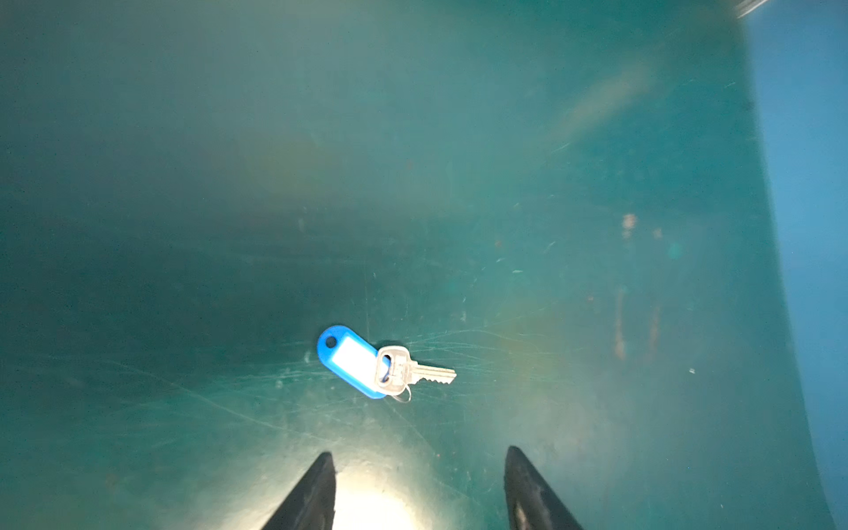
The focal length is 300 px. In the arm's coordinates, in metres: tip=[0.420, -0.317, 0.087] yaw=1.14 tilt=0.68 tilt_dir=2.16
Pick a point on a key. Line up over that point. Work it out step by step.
Key: pixel (407, 372)
Spot straight below the gripper: (360, 405)
Offset right in the picture ≈ 0.027 m
Offset up in the picture ≈ 0.015 m
Picture right, in the arm's axes = (cos(yaw), sin(yaw)) = (cos(1.14), sin(1.14)) = (0.418, 0.909)
Picture up, in the arm's axes = (-sin(yaw), cos(yaw)) = (-0.909, 0.418)
Move = offset right × picture right + offset up × picture up = 0.027 × (0.418, 0.909) + 0.015 × (-0.909, 0.418) = (-0.002, 0.031) m
Target = tip + move = (0.420, -0.317) + (-0.002, 0.031) = (0.418, -0.286) m
Distance to move = √((-0.002)² + 0.031²) = 0.031 m
Lined up before the move (within 0.02 m)? 0.031 ≥ 0.02, so no
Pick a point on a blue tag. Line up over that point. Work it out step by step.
Blue tag: pixel (346, 354)
Spot straight below the gripper: (360, 405)
Offset right in the picture ≈ -0.009 m
Offset up in the picture ≈ 0.027 m
Picture right, in the arm's axes = (cos(yaw), sin(yaw)) = (cos(1.14), sin(1.14)) = (0.418, 0.909)
Picture up, in the arm's axes = (-sin(yaw), cos(yaw)) = (-0.909, 0.418)
Move = offset right × picture right + offset up × picture up = -0.009 × (0.418, 0.909) + 0.027 × (-0.909, 0.418) = (-0.028, 0.003) m
Target = tip + move = (0.420, -0.317) + (-0.028, 0.003) = (0.392, -0.314) m
Distance to move = √((-0.028)² + 0.003²) = 0.028 m
Lined up before the move (within 0.02 m)? 0.028 ≥ 0.02, so no
